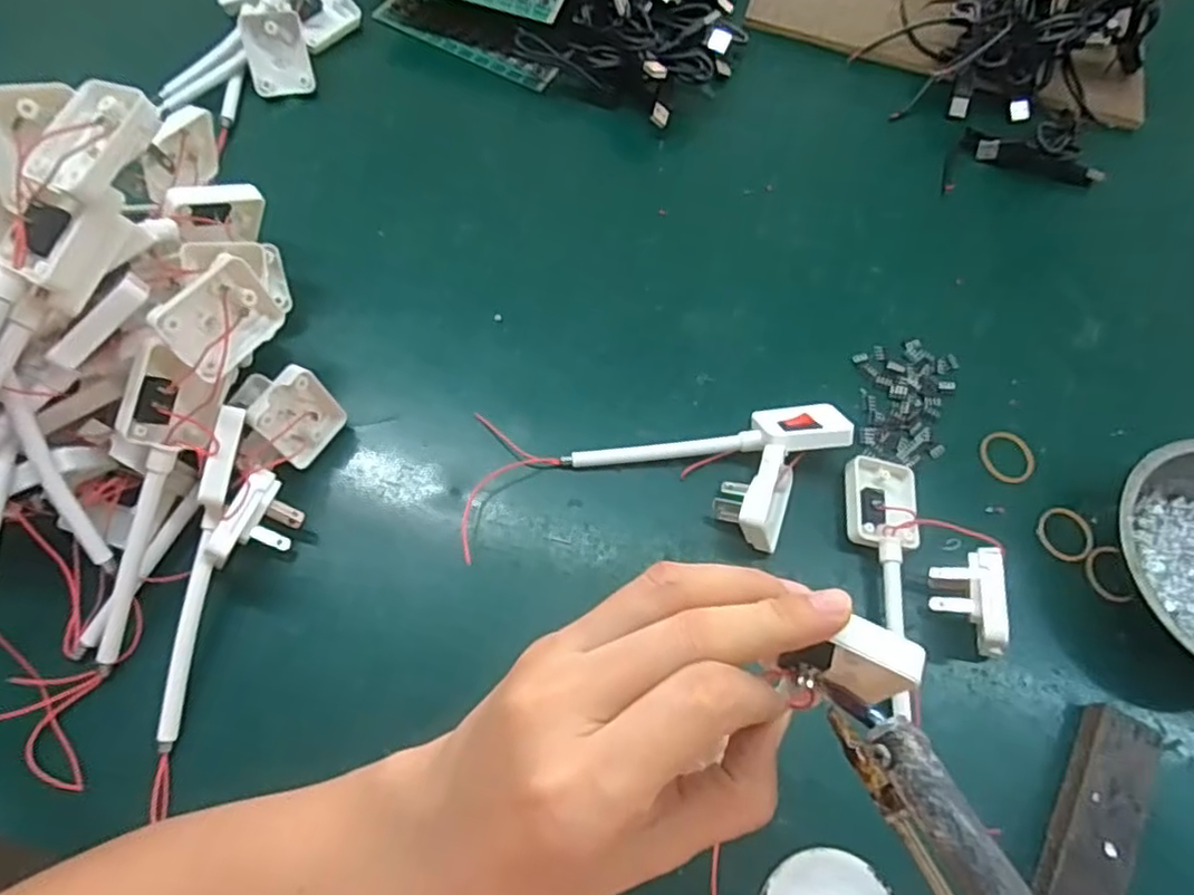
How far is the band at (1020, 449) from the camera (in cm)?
41.4
